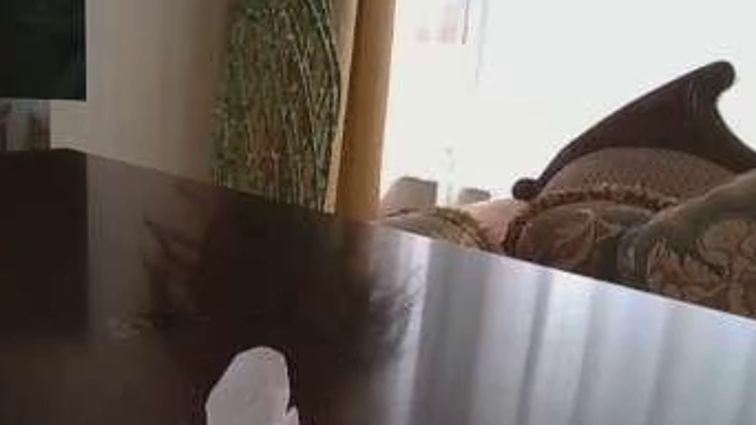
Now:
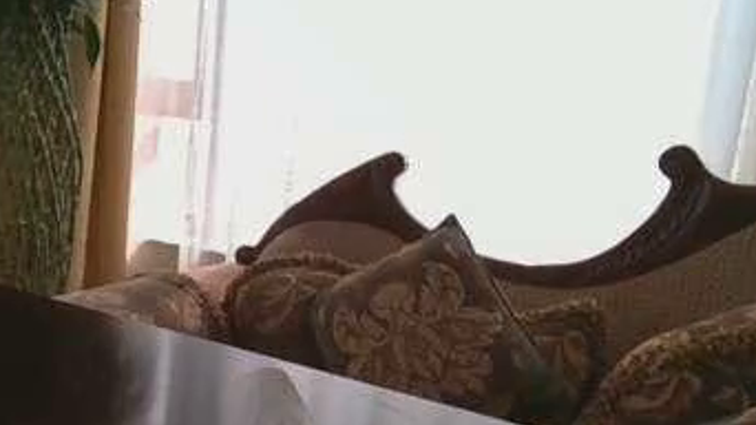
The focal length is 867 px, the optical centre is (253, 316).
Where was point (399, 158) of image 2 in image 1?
[728, 68]
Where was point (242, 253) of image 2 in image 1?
[519, 187]
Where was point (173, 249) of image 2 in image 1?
[431, 186]
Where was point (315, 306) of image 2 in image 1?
[621, 246]
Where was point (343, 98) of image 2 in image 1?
[641, 6]
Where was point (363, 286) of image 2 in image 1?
[687, 223]
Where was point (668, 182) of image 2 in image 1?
out of view
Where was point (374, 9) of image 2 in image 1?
out of view
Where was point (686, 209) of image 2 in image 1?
out of view
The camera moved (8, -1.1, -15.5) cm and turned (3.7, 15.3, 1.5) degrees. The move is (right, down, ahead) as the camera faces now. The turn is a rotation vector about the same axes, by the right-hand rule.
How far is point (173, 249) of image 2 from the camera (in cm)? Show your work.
In image 1: (431, 186)
Lens distortion: small
Without the rotation = (431, 186) rotated by (-3.7, -15.3, -1.5) degrees = (194, 243)
Parallax in x = 194 - 173 = 21 px
Pixels from centre = 194 - 253 = -59 px
Depth = (focal length · move right - pixels from centre · move ahead) / parallax = (867 · 8 - (-59) · (-15.5)) / 21 = (6936 - 914.5) / 21 = 6021.5 / 21 = 286.7 cm
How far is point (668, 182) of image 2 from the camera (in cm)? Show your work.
In image 1: out of view, so can't triangulate
Depth by eye ≈ 156.6 cm
